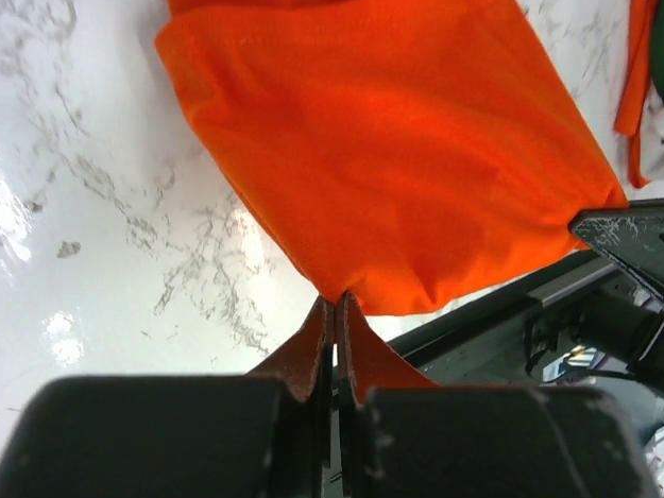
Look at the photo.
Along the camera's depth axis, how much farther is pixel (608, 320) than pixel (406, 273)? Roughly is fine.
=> 267 millimetres
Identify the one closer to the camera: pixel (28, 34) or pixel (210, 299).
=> Pixel (28, 34)
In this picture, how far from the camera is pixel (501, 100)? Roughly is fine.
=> 207 millimetres
